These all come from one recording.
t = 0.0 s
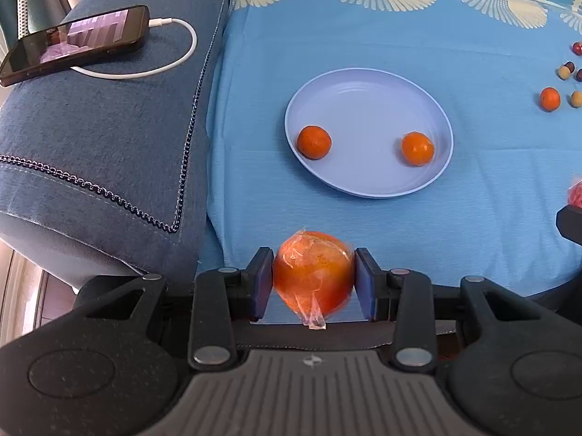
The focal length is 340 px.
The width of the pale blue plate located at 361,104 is 0.203 m.
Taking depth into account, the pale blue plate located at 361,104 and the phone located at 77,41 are 0.346 m apart.
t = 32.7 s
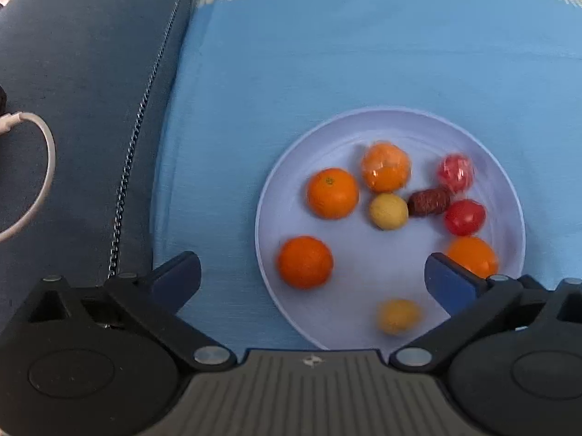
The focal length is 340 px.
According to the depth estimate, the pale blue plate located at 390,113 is 0.282 m from the camera.
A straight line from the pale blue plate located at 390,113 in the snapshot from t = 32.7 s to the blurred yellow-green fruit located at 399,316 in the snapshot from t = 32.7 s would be 0.162 m long.
